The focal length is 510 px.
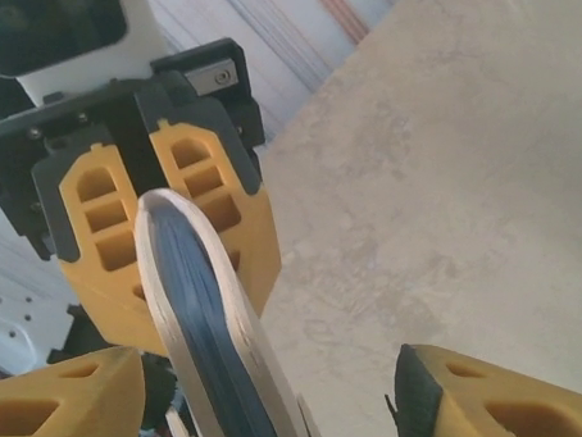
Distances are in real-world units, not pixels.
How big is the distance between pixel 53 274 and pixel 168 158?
70.3cm

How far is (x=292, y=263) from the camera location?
54.8 cm

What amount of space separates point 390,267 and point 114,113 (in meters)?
0.333

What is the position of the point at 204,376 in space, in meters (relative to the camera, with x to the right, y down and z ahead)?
(-0.014, 0.026, 0.084)

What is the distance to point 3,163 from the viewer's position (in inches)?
6.31

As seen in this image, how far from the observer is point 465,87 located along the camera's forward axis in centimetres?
52.3

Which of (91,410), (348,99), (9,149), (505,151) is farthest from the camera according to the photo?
(348,99)

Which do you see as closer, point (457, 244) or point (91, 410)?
point (91, 410)

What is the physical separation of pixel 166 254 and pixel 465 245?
35.9cm

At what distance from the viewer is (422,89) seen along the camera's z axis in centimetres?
57.3

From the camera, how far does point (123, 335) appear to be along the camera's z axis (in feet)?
0.461

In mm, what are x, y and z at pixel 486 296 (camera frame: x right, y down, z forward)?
(141, 56, 375)

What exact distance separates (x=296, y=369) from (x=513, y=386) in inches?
15.66

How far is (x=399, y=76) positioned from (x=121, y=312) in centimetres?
55.9

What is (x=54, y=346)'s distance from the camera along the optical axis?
44.1 cm

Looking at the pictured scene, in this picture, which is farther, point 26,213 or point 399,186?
point 399,186

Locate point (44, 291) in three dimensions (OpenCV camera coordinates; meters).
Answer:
(-0.379, 0.112, 0.765)

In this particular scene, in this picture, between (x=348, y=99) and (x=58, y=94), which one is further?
(x=348, y=99)

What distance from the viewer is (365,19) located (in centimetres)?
79.5

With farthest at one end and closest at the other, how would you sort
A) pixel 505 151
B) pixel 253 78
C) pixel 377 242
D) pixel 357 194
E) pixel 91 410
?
1. pixel 253 78
2. pixel 357 194
3. pixel 377 242
4. pixel 505 151
5. pixel 91 410

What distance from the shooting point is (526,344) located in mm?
338

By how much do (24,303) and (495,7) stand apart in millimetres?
581

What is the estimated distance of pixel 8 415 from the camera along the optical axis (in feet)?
0.236
